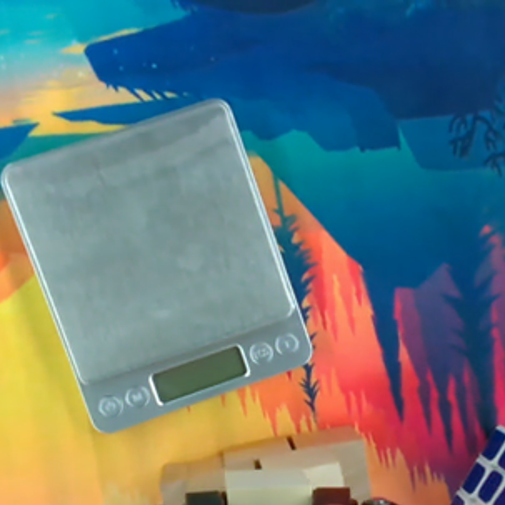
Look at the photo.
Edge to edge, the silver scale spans 10.4 centimeters.
